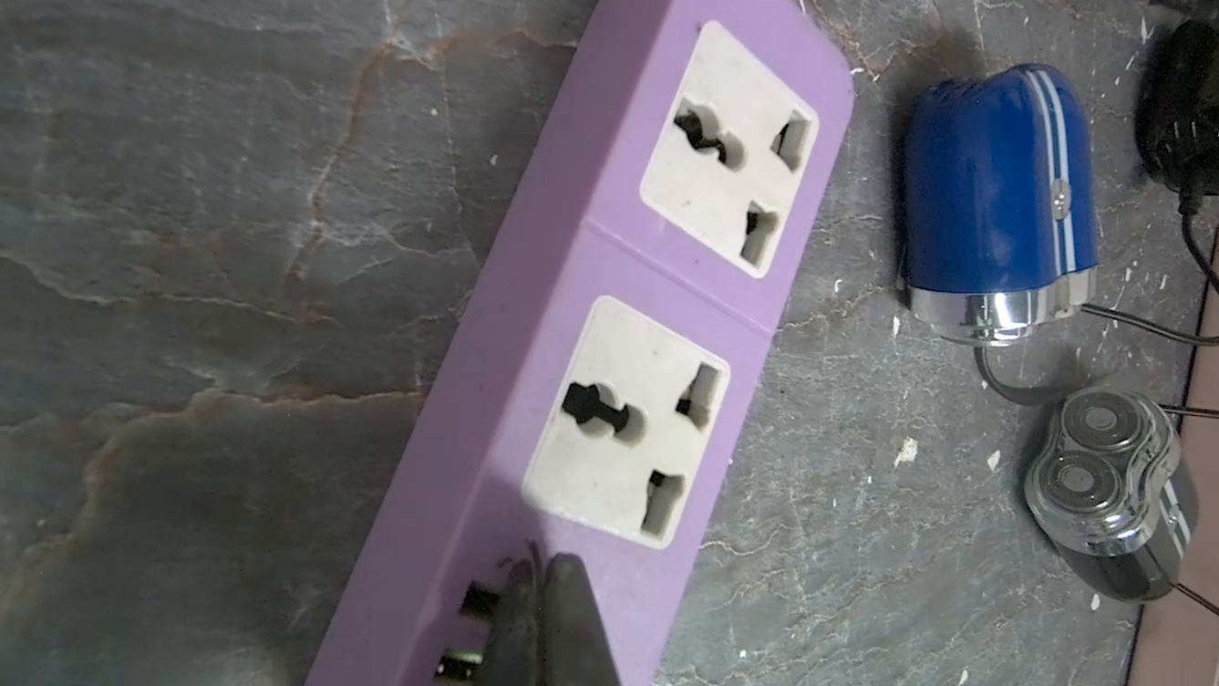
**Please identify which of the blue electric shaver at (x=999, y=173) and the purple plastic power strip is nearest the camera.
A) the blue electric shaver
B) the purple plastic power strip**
B)

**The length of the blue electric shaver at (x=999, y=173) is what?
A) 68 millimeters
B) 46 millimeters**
A)

